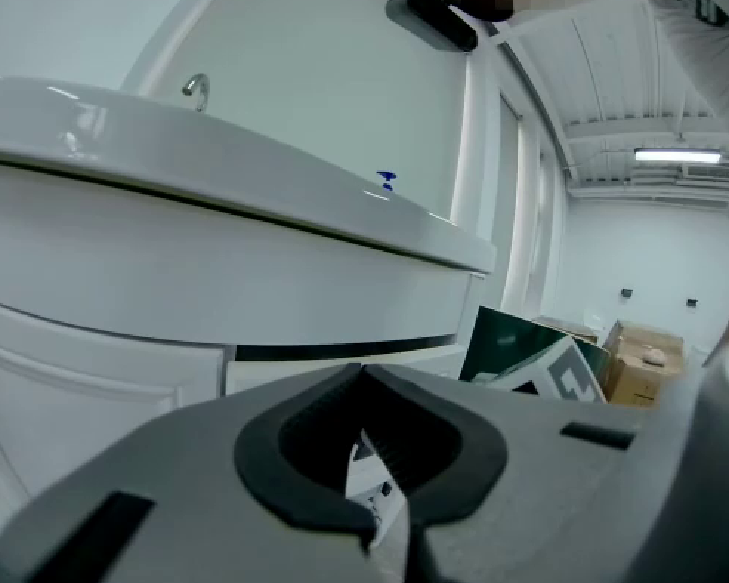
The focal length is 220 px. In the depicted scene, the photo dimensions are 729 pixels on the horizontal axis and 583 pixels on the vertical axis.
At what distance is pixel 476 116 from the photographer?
112.0 cm

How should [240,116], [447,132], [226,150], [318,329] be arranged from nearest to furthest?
1. [226,150]
2. [318,329]
3. [240,116]
4. [447,132]

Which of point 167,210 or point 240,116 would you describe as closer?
point 167,210

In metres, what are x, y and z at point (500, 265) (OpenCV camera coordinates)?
(1.196, -0.202, 1.773)

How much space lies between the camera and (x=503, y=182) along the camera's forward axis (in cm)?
162.0

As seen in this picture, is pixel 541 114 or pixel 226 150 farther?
pixel 541 114

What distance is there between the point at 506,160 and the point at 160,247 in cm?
237.8

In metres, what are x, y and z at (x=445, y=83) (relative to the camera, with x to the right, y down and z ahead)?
(0.546, -1.343, 1.037)

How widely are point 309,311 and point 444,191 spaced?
4.241 ft

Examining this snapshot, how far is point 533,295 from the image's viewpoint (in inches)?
90.92

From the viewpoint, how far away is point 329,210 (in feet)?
0.48

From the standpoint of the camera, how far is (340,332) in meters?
0.20

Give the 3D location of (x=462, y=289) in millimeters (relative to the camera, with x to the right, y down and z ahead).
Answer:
(134, -1, 293)

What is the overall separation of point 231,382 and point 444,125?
5.093 ft

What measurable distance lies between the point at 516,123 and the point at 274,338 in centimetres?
295.7

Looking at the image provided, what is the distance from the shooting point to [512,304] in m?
1.84

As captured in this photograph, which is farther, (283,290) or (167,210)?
(283,290)

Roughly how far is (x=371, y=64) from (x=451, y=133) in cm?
66.5

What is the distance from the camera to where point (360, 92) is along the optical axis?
2.490 ft

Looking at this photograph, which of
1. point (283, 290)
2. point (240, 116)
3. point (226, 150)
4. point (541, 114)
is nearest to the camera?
point (226, 150)

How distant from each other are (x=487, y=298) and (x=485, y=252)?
1646 millimetres

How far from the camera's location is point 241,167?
4.19 inches

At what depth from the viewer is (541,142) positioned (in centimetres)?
205.1
